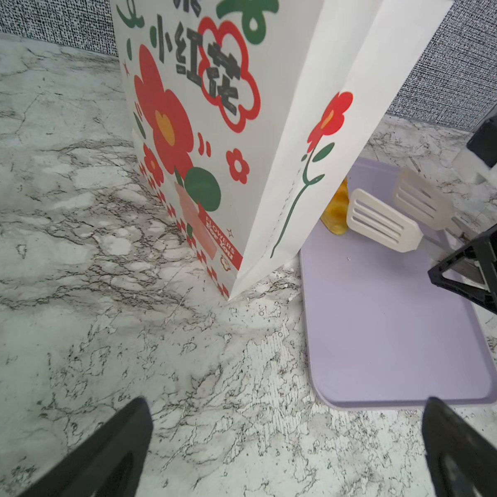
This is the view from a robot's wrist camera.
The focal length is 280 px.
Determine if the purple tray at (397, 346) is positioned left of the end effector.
No
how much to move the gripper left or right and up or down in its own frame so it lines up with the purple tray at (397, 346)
Right: 14.7 cm; down: 16.6 cm
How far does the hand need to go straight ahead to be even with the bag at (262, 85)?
About 9.7 cm
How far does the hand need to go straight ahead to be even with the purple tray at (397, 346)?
About 20.3 cm
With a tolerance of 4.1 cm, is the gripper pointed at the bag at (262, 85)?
No
